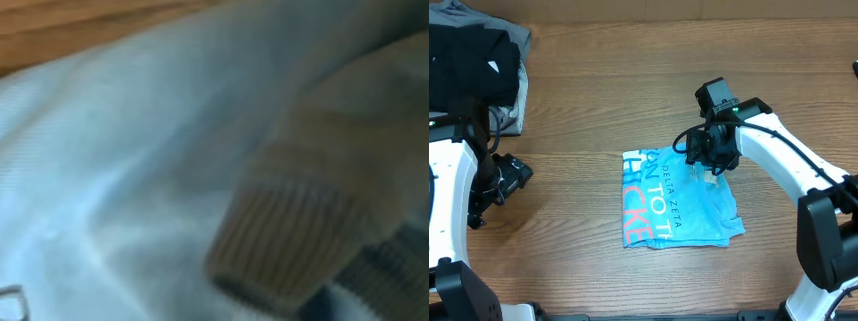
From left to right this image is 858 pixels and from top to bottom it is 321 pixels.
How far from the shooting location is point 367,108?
0.10 meters

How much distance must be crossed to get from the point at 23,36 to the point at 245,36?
2.49 inches

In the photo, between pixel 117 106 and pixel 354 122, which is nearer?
pixel 354 122

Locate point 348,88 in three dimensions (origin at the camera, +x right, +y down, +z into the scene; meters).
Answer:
(0.025, -0.014, 0.098)

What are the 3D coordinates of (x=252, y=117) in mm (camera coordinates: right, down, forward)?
(8, -9, 113)

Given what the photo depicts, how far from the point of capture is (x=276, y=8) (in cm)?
11.2

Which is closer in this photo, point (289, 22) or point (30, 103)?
point (289, 22)

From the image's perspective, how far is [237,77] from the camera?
4.49 inches

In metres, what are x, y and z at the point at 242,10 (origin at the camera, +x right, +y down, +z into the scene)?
(0.006, -0.033, 0.116)

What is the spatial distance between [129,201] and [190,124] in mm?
23

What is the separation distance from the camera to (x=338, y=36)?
104 mm

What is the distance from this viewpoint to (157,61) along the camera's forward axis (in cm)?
11.8

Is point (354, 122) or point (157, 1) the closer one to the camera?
point (354, 122)

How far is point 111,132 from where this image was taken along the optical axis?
12.1 centimetres

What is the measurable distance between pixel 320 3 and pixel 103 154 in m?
0.06

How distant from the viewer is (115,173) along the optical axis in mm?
123

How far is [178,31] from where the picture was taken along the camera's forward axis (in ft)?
0.39

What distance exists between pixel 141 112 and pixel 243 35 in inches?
1.11

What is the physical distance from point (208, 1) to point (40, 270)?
0.08m

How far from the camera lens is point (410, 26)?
3.88 inches
